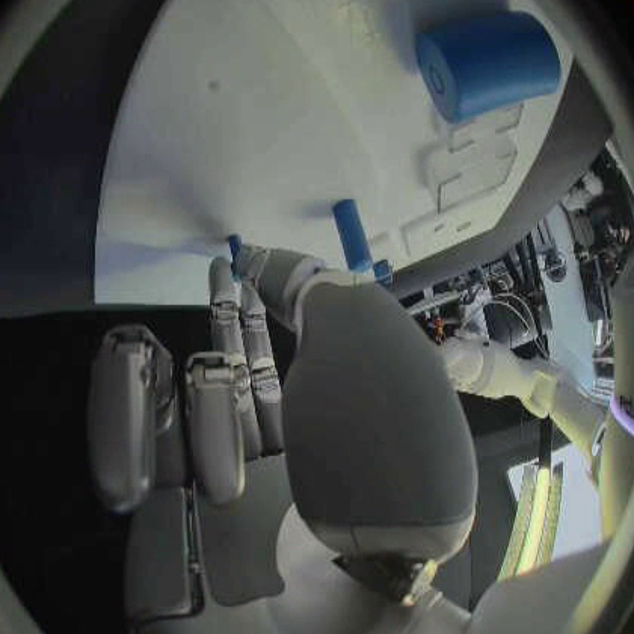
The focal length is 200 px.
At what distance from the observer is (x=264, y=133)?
76mm

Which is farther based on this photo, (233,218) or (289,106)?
(233,218)

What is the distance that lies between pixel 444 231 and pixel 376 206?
124 mm

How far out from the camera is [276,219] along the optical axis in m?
0.139

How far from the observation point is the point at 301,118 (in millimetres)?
77

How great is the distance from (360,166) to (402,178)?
1.60 inches

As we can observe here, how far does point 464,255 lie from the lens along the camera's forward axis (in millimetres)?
410

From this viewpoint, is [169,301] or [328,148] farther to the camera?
[169,301]

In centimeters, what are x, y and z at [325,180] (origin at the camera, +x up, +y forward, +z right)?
(7.0, 12.0, 0.6)

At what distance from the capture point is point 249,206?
115 mm

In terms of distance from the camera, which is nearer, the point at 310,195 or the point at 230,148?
the point at 230,148

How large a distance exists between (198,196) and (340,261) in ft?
0.574

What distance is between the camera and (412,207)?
0.565ft

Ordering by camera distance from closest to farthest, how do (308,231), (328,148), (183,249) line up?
(328,148), (183,249), (308,231)

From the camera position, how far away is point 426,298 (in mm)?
1455

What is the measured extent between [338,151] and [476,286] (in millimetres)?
1549

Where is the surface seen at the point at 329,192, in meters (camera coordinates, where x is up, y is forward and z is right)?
(0.069, 0.131, 0.010)

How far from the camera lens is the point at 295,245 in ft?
0.582

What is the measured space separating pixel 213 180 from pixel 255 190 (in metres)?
0.027

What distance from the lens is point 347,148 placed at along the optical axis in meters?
0.101

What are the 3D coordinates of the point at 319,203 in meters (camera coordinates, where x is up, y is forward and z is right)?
(0.065, 0.138, 0.003)

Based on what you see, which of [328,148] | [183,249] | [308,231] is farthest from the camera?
[308,231]
